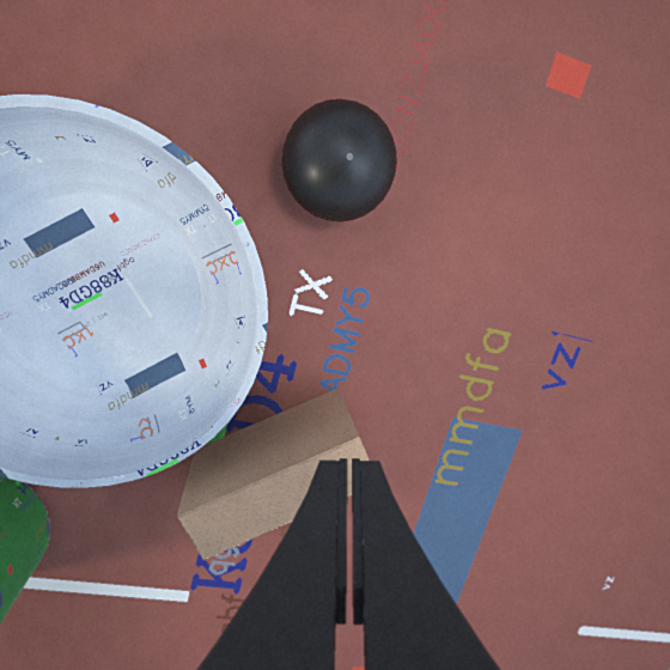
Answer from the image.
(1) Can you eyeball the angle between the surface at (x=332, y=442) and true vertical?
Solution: ~1°
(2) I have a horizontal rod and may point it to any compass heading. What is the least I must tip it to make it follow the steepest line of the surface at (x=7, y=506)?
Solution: ~90°
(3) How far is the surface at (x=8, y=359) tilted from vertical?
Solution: ~57°
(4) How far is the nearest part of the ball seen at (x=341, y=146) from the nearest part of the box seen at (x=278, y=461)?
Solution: ~7.7 centimeters
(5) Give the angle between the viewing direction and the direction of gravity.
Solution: ~18°
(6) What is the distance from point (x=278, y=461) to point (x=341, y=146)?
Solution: ~11.6 centimeters
